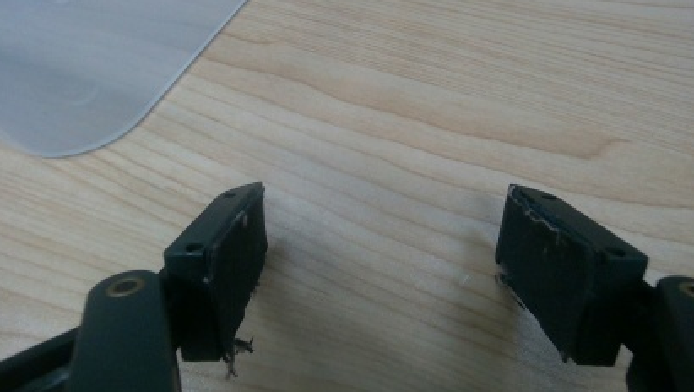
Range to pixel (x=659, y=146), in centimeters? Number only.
15
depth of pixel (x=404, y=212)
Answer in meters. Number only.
0.15
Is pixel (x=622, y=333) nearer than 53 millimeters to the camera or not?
no
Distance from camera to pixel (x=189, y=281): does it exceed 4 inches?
no
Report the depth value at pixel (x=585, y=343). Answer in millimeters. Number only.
74
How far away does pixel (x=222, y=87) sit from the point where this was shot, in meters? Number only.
0.18
